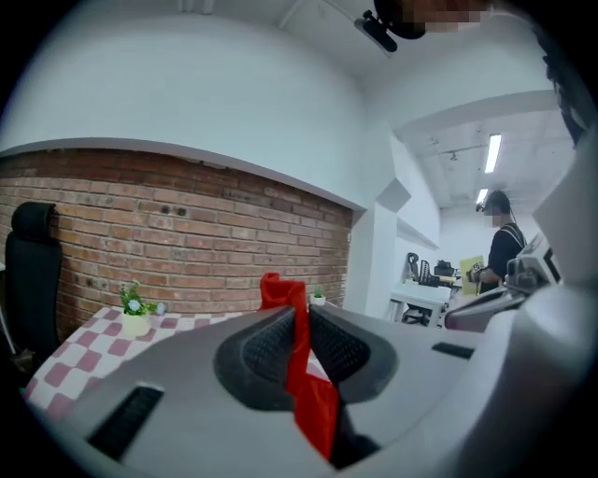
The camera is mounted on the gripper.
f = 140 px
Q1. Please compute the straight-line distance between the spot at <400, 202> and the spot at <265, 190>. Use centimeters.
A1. 106.9 cm

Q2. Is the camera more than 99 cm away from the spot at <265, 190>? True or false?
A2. False

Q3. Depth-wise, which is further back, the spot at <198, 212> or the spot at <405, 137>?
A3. The spot at <405, 137>

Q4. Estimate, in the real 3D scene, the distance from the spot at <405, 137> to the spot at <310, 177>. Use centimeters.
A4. 108.1 cm

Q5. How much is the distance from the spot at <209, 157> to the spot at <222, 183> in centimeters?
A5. 13.7 cm

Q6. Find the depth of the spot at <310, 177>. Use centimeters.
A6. 67.7 cm

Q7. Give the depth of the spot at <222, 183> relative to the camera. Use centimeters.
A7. 57.2 cm

